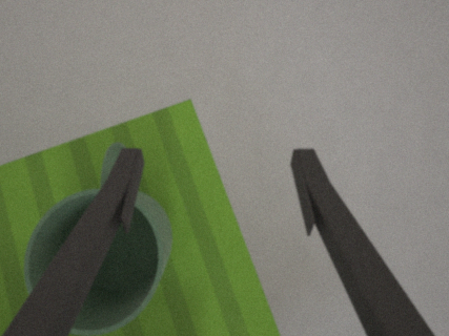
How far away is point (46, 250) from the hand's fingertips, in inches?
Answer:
roughly 6.6 in
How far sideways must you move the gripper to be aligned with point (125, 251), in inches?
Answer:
Roughly 3.0 in to the left.
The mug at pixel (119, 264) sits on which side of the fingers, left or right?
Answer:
left
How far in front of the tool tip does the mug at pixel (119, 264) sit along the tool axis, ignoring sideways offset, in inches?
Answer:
Close to 1.4 in.
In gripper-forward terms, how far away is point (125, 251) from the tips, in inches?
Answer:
Roughly 1.7 in ahead of the tips.
